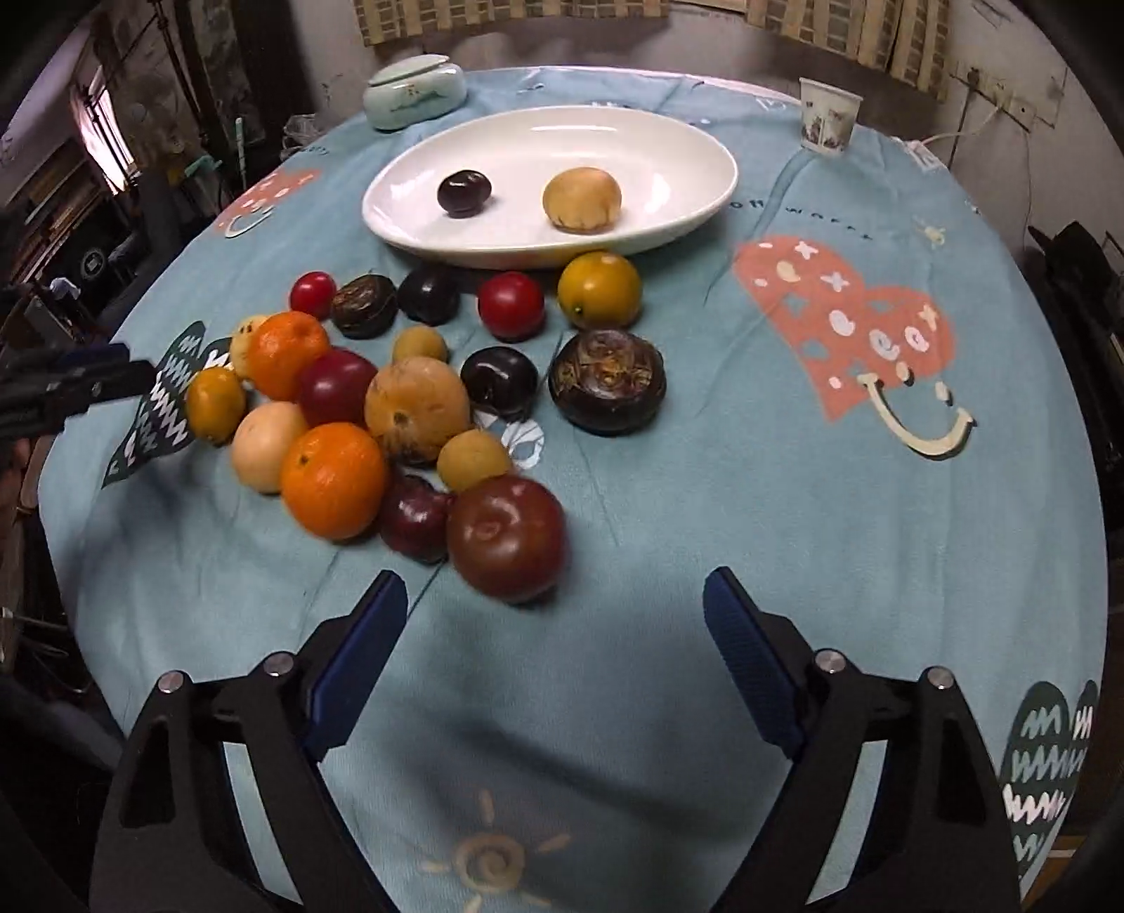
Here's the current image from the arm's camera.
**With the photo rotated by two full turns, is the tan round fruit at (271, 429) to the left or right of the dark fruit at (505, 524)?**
left

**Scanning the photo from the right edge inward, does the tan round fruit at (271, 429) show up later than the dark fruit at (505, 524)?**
yes

